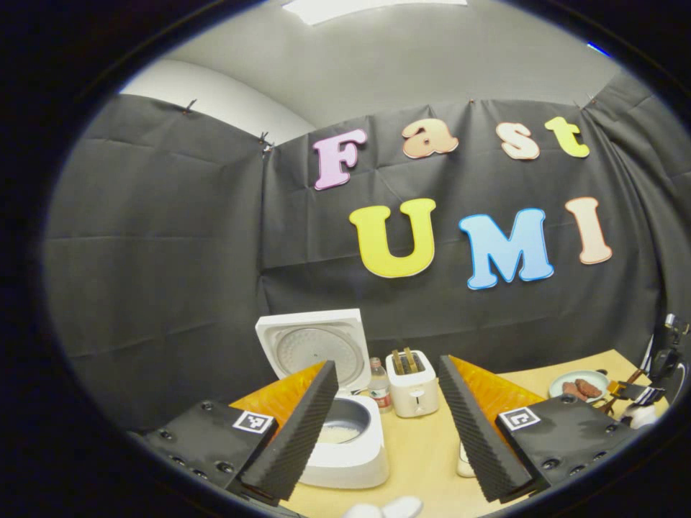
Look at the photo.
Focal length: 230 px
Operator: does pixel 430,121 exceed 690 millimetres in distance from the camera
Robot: Yes
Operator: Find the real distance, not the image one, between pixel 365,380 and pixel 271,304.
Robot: ~787 millimetres
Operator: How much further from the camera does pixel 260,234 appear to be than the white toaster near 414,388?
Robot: ~715 millimetres
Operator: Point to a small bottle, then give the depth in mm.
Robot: 378,385, 607 millimetres
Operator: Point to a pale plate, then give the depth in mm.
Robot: 557,384, 360 millimetres
